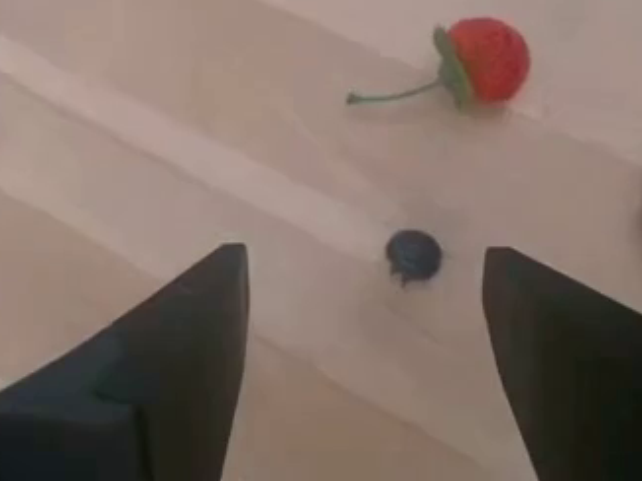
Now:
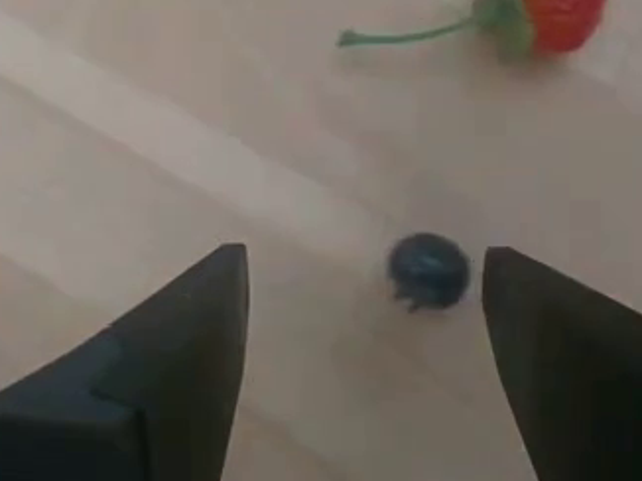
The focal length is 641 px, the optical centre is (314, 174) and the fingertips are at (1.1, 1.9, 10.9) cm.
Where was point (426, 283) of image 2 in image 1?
[411, 263]
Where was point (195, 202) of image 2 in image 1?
[252, 216]
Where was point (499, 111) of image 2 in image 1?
[463, 143]
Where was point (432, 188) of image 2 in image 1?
[415, 199]
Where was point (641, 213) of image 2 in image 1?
[561, 208]
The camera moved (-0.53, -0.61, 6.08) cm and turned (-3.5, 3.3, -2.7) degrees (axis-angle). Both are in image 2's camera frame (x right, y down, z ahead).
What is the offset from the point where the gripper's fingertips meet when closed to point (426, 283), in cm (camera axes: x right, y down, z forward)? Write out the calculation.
Match in image 1: (411, 263)
Lens distortion: small
With the camera's turn undone = (411, 263) rotated by (3.5, -3.3, 2.7) degrees = (370, 226)
Disparity in y = 226 - 283 = -57 px
Pixels from centre = 226 - 174 = 52 px
Depth = (focal length * move down - pixels from centre * move ahead) / disparity = (641 * (-0.61) - 52 * 6.08) / (-57) = (-391.01 - 316.16) / (-57) = -707.17 / (-57) = 12.4 cm
Right of the camera = (x - centre x) * depth / focal length = (426 - 314) * 12.4 / 641 = 2.2 cm
Down from the camera = (y - centre y) * depth / focal length = (283 - 174) * 12.4 / 641 = 2.1 cm
Offset = (right, down, depth) - fingertips = (2.2, 2.1, 12.4) - (1.1, 1.9, 10.9) = (1.1, 0.2, 1.5) cm
Would closing now pinch that exact spot? maybe
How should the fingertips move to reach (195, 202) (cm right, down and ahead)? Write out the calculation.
Match in image 1: (252, 216)
Lens distortion: small
With the camera's turn undone = (252, 216) rotated by (3.5, -3.3, 2.7) degrees = (214, 173)
Disparity in y = 173 - 202 = -29 px
Pixels from centre = 173 - 174 = -1 px
Depth = (focal length * move down - pixels from centre * move ahead) / disparity = (641 * (-0.61) - (-1) * 6.08) / (-29) = (-391.01 - (-6.08)) / (-29) = -384.93 / (-29) = 13.3 cm
Right of the camera = (x - centre x) * depth / focal length = (195 - 314) * 13.3 / 641 = -2.5 cm
Down from the camera = (y - centre y) * depth / focal length = (202 - 174) * 13.3 / 641 = 0.6 cm
Offset = (right, down, depth) - fingertips = (-2.5, 0.6, 13.3) - (1.1, 1.9, 10.9) = (-3.6, -1.3, 2.4) cm
Would closing now pinch that exact spot? no
